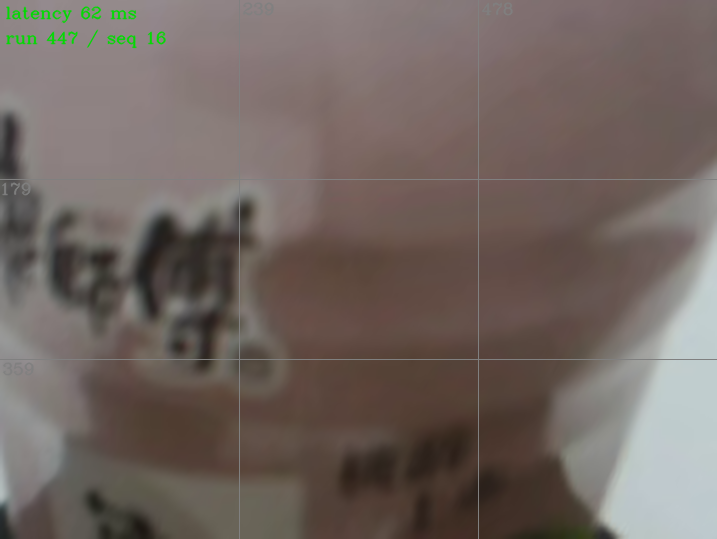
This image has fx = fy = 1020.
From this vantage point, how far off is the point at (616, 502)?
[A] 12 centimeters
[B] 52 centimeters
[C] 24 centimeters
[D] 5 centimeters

[C]

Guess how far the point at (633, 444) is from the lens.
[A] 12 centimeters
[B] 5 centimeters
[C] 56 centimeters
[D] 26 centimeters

[D]

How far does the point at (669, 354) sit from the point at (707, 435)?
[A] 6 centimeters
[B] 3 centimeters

[B]

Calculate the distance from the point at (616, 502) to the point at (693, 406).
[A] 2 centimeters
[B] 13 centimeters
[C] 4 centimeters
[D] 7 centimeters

[C]

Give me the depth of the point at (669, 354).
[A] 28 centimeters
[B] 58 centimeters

[A]

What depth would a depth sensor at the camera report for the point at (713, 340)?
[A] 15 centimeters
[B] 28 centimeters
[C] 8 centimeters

[B]

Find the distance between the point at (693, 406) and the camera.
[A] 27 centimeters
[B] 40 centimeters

[A]

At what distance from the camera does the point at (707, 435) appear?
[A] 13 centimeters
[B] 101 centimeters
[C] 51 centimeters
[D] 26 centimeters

[D]

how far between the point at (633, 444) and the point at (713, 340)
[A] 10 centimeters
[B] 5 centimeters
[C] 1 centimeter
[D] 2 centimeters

[B]

